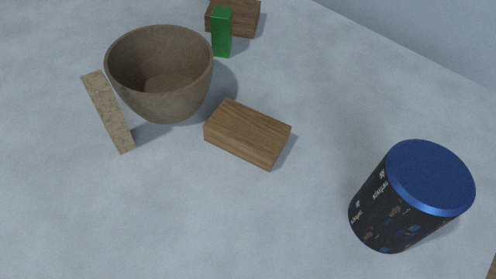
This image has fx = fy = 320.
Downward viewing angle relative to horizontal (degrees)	54
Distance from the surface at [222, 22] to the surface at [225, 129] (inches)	6.6
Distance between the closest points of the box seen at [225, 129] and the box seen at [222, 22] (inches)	4.3
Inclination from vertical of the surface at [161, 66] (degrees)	21
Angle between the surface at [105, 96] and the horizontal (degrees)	90
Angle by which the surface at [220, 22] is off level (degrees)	90
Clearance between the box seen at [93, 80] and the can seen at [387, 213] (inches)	10.3
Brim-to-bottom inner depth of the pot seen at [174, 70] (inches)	2.7
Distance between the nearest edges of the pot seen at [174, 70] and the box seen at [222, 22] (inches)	1.6
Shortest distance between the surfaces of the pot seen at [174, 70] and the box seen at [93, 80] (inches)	0.4
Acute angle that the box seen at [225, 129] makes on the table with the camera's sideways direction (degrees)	28
